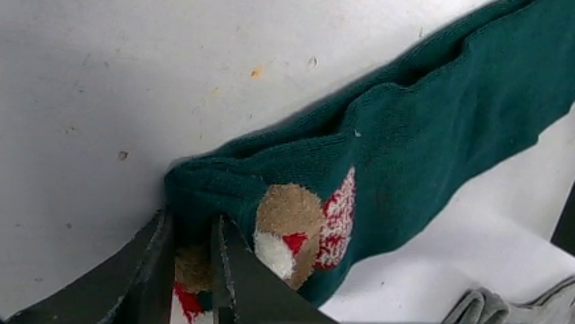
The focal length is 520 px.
tool tip to the dark teal fabric sock: 0.077 m
